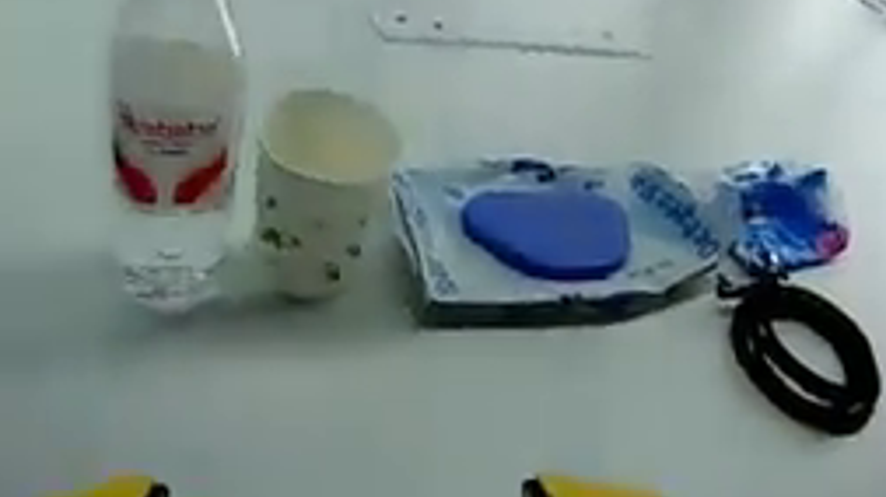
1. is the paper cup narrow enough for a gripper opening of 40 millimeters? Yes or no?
No.
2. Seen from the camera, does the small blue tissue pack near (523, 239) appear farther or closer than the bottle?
Farther.
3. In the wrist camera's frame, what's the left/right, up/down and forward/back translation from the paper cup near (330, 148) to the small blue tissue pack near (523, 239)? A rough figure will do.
Right by 104 millimeters, then down by 48 millimeters, then forward by 64 millimeters.
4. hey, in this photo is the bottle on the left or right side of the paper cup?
Left.
